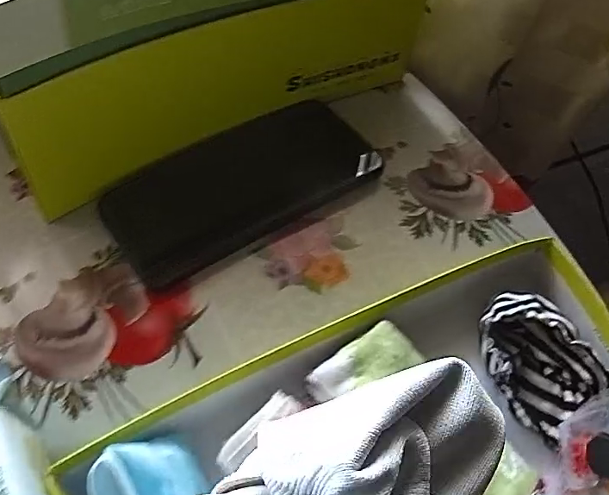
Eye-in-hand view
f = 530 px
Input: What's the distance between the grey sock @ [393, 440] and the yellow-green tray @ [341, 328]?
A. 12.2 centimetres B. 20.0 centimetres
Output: A.
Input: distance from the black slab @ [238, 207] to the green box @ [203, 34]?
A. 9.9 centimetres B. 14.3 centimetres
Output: A.
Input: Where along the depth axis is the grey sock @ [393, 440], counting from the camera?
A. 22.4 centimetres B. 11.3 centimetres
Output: B.
